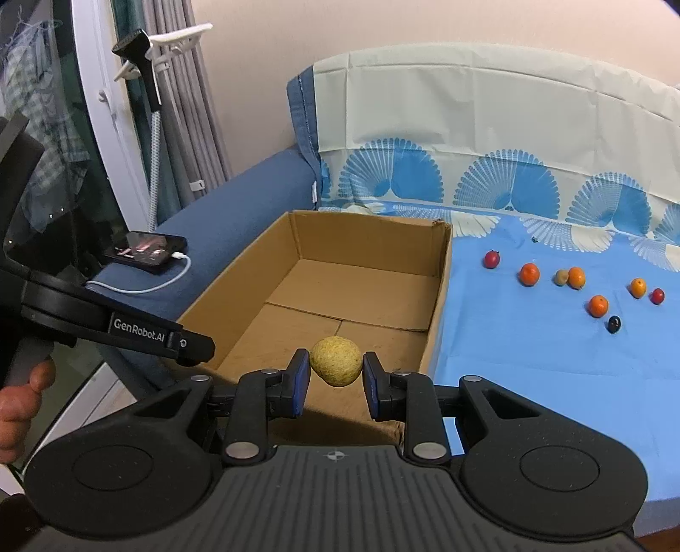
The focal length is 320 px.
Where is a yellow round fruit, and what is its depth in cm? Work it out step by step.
Position in the image: (335, 360)
Endpoints: (317, 342), (357, 378)
Size in the image = √((357 - 317)² + (378 - 342)²) = 54 px
Real size ≈ 2.4 cm
Distance = focal length × real size / size in the image = 320 × 2.4 / 54 = 14.2 cm
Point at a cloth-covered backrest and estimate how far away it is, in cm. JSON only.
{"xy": [488, 140], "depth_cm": 62.2}
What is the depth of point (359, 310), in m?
0.48
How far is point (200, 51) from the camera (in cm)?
85.4
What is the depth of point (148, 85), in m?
0.63
